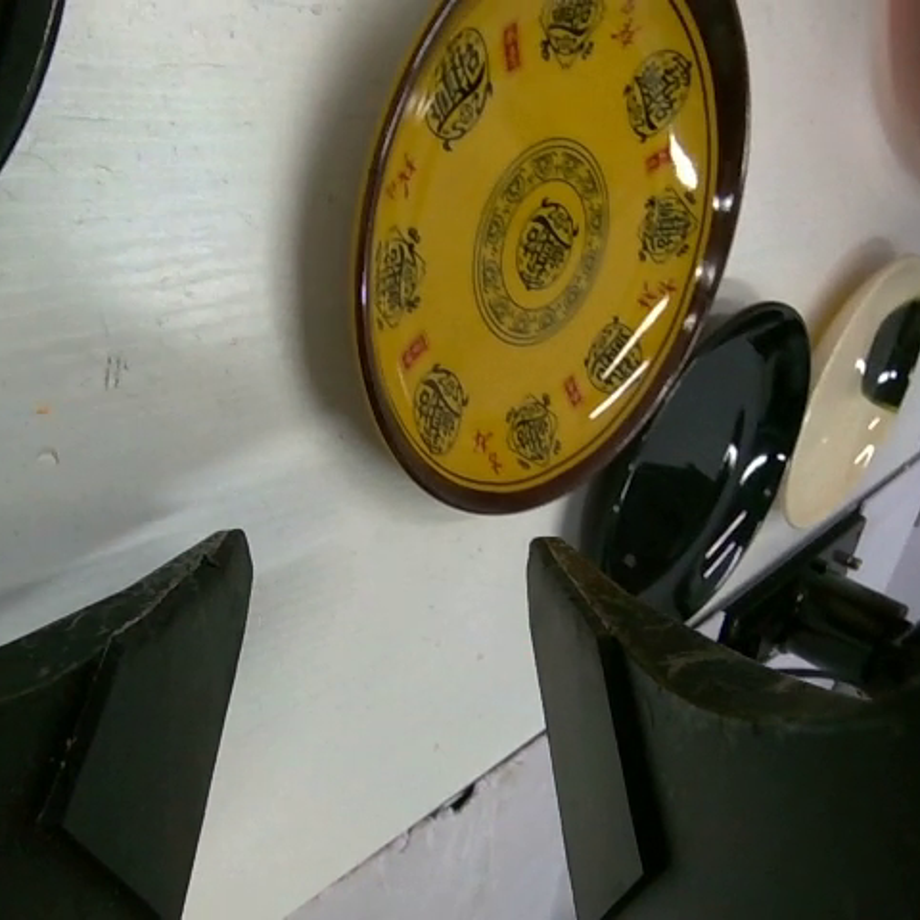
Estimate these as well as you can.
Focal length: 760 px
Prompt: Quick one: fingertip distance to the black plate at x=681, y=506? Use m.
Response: 0.211

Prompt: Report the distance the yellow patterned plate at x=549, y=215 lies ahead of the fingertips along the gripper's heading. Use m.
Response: 0.096

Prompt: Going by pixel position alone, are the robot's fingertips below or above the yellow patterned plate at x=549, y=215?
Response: below

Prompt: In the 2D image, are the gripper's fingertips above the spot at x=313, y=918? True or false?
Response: true

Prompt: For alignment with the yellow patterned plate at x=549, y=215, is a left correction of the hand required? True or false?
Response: false

